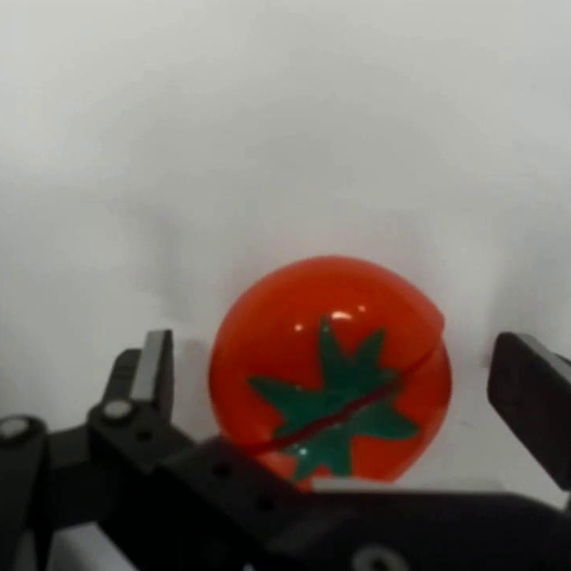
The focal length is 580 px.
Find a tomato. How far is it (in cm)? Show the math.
Position in the image: (331, 379)
Opposite edges: (209, 380), (448, 361)
Size in pixels = sqrt((448 - 209)^2 + (380 - 361)^2) = 240 px
Physical size ≈ 6.0 cm
Depth = focal length * physical size / size in pixels = 580 * 6.0 / 240 = 14.5 cm
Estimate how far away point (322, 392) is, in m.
0.141
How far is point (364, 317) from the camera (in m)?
0.139
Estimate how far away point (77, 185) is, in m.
0.167
